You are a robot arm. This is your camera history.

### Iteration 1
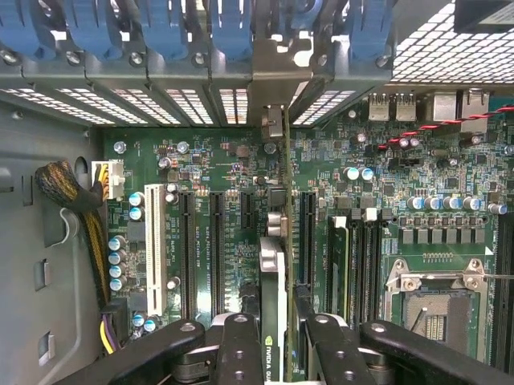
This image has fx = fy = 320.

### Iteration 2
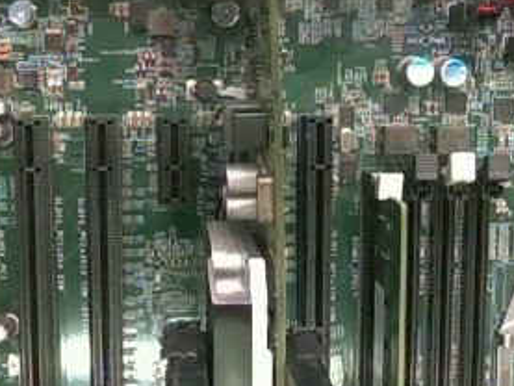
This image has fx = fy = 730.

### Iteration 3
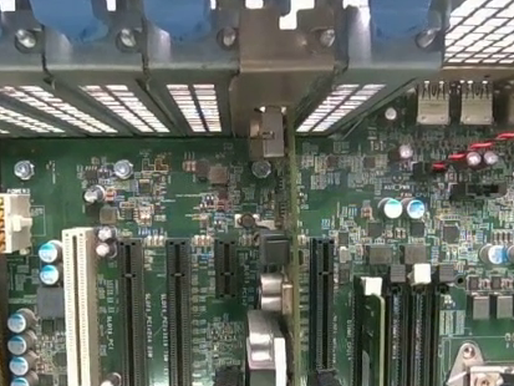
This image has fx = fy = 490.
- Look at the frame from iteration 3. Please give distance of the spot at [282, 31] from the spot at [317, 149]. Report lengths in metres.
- Roughly 0.114 m.
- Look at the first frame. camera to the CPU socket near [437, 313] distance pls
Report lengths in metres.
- Roughly 0.226 m.
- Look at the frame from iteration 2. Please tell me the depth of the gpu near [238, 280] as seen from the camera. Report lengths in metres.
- Roughly 0.139 m.
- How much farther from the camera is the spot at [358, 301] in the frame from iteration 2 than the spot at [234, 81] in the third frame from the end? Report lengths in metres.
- 0.117 m.
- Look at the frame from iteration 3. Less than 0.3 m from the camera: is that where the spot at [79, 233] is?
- Yes.
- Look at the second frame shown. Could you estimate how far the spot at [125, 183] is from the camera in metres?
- Roughly 0.214 m.
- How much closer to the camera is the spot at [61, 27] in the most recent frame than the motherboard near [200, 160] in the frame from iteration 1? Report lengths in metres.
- 0.120 m.
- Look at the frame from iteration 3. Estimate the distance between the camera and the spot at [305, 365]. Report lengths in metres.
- Roughly 0.209 m.
